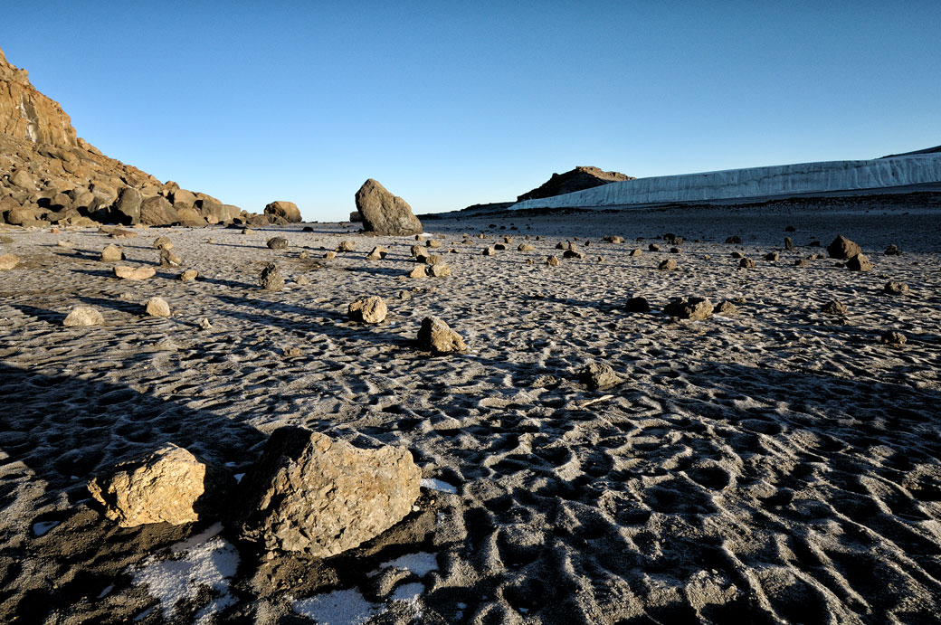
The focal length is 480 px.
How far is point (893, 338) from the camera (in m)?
5.18
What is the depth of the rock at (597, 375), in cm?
421.1
